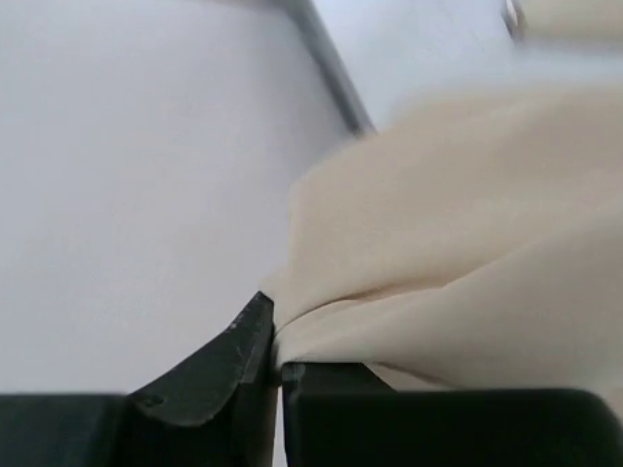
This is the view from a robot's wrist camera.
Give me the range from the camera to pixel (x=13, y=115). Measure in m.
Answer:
about 0.368 meters
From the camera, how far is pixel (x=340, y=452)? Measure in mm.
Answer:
about 31 millimeters
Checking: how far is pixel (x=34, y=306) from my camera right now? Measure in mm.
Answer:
about 322 millimeters
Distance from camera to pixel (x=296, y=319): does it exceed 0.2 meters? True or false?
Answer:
false
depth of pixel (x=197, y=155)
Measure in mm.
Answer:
about 453 millimeters
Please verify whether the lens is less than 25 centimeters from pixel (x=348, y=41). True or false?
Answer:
false
